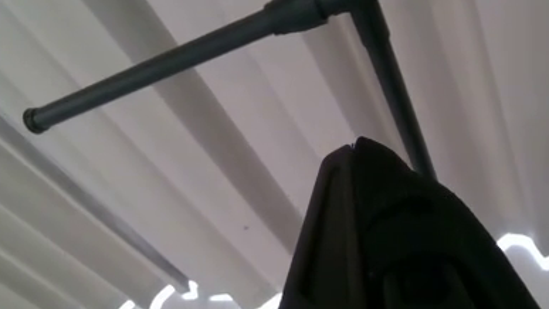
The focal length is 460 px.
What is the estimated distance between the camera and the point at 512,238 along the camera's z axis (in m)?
1.21

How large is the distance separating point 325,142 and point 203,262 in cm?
63.1

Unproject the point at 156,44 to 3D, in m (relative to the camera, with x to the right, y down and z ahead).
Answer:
(-0.218, -0.206, 0.899)

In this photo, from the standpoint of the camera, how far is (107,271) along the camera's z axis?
1496 mm

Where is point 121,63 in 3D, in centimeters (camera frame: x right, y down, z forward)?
(-28.7, -17.2, 91.0)

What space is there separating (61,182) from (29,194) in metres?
0.11

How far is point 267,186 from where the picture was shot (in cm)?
115.9

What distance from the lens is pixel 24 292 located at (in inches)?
62.69

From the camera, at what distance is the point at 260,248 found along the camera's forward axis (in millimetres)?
1359

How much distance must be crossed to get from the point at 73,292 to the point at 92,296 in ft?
0.21

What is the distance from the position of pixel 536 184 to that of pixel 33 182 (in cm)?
124.4

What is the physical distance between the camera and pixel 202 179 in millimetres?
1136

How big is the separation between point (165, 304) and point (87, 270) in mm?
277

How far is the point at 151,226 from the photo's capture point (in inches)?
51.03

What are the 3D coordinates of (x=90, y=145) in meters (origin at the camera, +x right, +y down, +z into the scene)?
(-0.406, -0.019, 1.069)

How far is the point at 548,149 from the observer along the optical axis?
3.281 ft

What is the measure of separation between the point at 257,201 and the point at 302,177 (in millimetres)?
157

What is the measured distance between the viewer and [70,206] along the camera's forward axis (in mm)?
1260
